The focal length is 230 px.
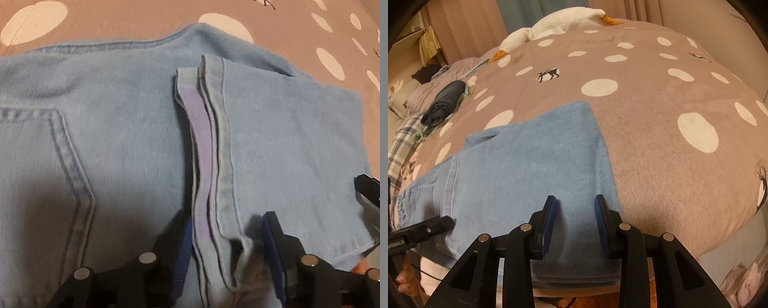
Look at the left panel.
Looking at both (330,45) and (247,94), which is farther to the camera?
(330,45)

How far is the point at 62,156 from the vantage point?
98 millimetres

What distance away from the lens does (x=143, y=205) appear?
0.357ft

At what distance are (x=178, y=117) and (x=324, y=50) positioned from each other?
31.6 centimetres

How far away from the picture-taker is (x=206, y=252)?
104 millimetres

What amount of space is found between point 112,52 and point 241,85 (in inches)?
3.62

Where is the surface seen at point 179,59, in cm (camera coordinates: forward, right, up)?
(14.9, -1.0, 6.6)

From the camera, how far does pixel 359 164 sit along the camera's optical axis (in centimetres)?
18.8

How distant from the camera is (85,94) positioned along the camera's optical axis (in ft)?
0.378

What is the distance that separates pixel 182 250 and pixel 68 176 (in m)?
0.063

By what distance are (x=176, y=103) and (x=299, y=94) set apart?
10.9cm

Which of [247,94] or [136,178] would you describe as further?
[247,94]

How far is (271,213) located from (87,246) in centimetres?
9.5

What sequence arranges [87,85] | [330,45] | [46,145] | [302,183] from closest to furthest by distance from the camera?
[46,145] → [87,85] → [302,183] → [330,45]

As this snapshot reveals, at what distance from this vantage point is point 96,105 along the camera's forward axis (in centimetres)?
11.6

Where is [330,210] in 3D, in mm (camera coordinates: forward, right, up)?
(145, 108, -45)

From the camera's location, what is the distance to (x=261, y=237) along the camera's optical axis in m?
0.111

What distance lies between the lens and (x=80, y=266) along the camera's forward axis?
0.277ft

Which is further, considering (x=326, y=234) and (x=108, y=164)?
(x=326, y=234)

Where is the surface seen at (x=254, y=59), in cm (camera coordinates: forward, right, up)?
(16.2, 4.9, 7.6)

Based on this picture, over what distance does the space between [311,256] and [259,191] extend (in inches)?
2.42

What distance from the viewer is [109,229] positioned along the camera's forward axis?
9.7 cm

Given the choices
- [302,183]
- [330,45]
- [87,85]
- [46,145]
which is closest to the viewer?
[46,145]
